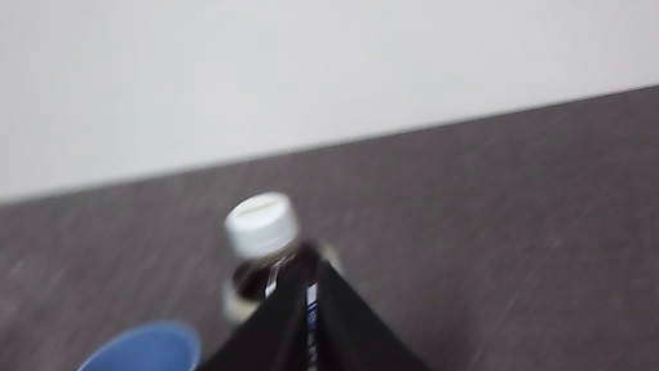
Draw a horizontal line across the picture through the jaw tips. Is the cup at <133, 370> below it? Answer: yes
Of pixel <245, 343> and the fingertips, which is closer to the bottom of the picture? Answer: pixel <245, 343>
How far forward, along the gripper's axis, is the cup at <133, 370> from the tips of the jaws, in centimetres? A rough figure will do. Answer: 20
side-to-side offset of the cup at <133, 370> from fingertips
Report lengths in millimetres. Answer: left: 115
